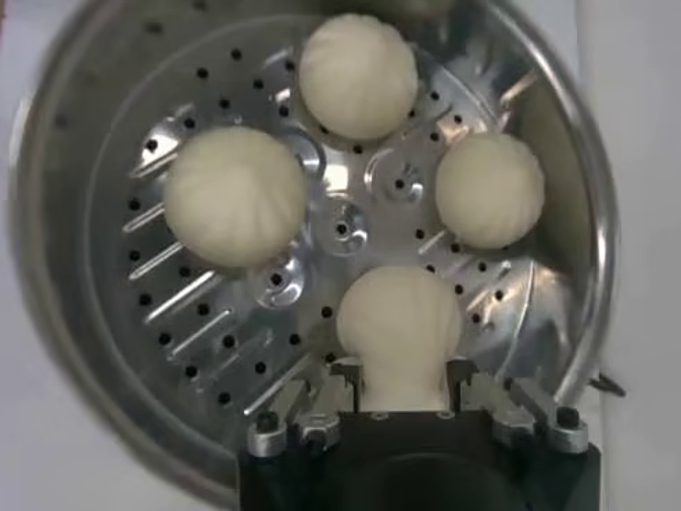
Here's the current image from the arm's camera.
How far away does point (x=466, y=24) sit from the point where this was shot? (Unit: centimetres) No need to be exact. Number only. 28
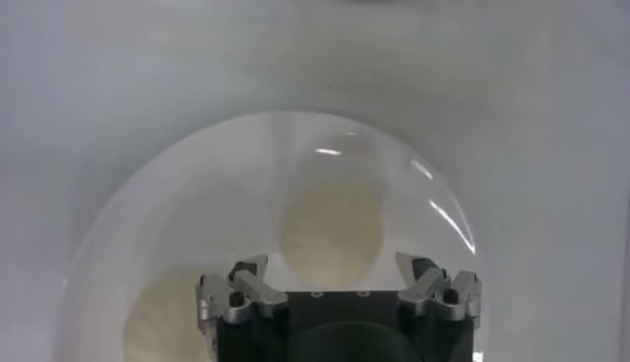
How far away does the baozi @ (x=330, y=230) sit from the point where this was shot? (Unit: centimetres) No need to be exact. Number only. 26
